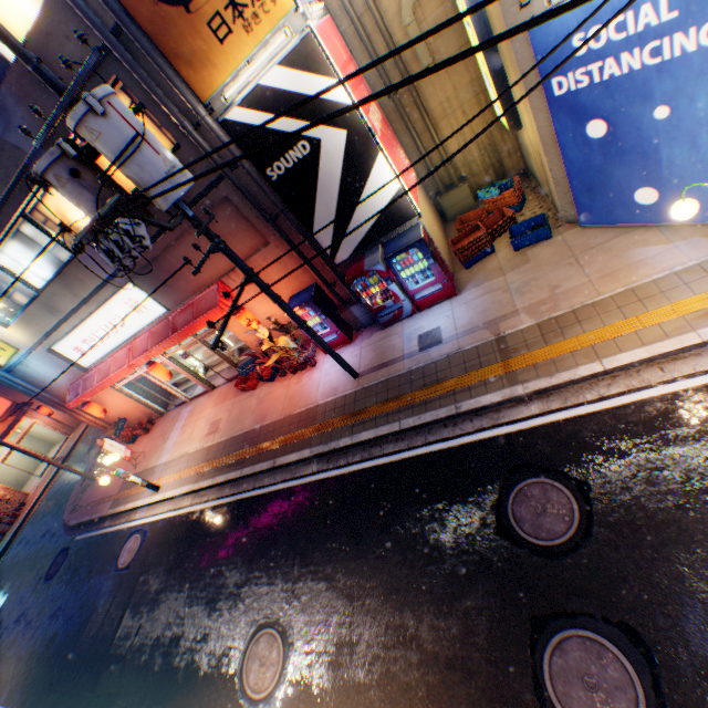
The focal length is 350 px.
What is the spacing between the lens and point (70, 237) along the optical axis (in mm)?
11555

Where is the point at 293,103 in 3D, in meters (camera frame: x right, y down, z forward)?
(-1.26, -5.24, 7.41)

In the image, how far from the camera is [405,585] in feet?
20.5

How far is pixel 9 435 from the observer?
72.8 ft

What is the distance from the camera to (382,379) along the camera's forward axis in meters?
9.55

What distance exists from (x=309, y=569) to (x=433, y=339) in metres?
6.13

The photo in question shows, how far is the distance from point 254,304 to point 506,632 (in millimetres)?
10285

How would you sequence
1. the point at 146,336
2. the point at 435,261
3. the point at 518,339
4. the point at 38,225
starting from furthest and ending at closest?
the point at 146,336 > the point at 38,225 > the point at 435,261 > the point at 518,339

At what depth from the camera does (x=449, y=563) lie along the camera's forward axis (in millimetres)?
6051

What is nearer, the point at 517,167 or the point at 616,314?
the point at 616,314

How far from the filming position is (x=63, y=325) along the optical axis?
1315 centimetres

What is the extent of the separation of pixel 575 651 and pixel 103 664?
11.8 meters

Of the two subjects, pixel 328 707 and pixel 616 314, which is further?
pixel 616 314

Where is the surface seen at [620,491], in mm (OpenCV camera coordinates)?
(3963, 2052, 5273)

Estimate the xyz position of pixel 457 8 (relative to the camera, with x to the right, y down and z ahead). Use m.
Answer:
(2.59, -8.65, 8.86)

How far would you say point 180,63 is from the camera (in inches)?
278

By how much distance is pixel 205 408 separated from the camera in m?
15.1

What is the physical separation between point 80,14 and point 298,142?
4.31m

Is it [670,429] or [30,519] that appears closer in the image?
[670,429]

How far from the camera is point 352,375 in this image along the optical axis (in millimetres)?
10148

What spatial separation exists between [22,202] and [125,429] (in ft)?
36.0

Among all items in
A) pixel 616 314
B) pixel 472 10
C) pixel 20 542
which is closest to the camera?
pixel 472 10

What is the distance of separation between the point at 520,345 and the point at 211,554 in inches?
378
